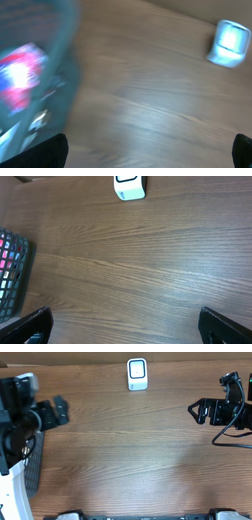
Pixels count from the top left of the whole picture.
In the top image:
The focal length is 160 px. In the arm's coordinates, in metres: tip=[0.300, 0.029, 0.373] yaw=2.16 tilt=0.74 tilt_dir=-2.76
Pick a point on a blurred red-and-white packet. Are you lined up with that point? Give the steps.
Blurred red-and-white packet: pixel (19, 72)
Where the gripper would land if lowered vertically: (121, 133)
Error right in the picture ≈ -0.254 m
Error up in the picture ≈ 0.137 m
Picture right, in the arm's axes = (cos(yaw), sin(yaw)) = (cos(2.16), sin(2.16)) = (-0.556, 0.831)
Picture up, in the arm's axes = (-sin(yaw), cos(yaw)) = (-0.831, -0.556)
Move = error right × picture right + error up × picture up = -0.254 × (-0.556, 0.831) + 0.137 × (-0.831, -0.556) = (0.027, -0.287) m
Target = tip + move = (0.300, 0.029) + (0.027, -0.287) = (0.327, -0.258) m
Length of the move = √(0.027² + (-0.287)²) = 0.288 m
Lined up (within 0.02 m)? 0.288 ≥ 0.02, so no
